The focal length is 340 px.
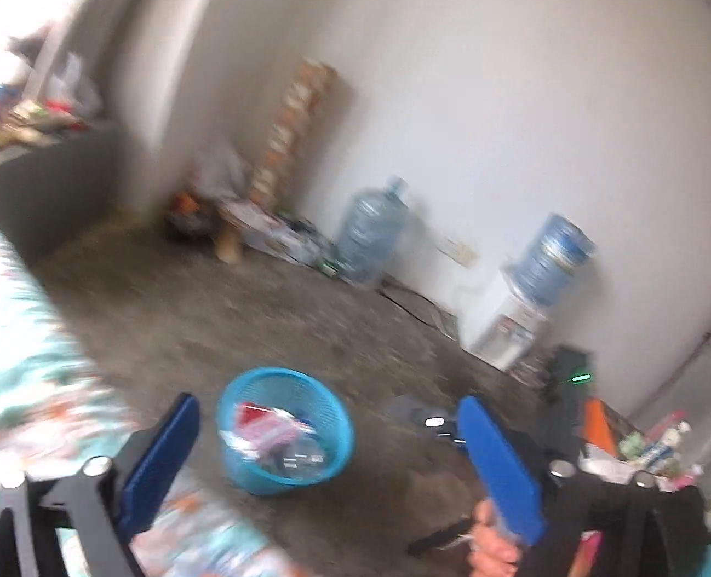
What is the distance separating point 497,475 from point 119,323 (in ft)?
3.242

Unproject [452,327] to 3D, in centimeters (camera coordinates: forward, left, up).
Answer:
(163.0, -48.7, -18.7)

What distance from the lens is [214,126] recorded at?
1.251m

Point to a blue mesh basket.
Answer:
(286, 432)

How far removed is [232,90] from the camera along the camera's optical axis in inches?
47.77

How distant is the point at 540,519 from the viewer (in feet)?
0.178

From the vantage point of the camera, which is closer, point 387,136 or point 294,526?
point 294,526

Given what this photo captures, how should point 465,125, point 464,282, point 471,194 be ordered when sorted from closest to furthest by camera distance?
point 465,125 → point 471,194 → point 464,282

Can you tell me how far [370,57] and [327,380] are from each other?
134.7 cm

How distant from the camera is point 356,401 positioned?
3.243 feet

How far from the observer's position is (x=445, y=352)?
1.425 metres

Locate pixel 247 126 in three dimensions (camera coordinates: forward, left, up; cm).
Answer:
(148.2, 51.9, 81.8)

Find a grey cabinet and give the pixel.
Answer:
(45,181)

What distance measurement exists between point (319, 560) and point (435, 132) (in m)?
1.580

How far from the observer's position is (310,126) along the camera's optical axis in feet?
4.325

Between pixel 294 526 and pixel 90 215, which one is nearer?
pixel 294 526

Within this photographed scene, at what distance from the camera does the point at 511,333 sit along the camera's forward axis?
142.0 centimetres

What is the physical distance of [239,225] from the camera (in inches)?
49.98

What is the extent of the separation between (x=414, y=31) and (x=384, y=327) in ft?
4.324

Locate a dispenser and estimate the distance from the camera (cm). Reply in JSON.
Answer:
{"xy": [505, 327], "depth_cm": 141.6}
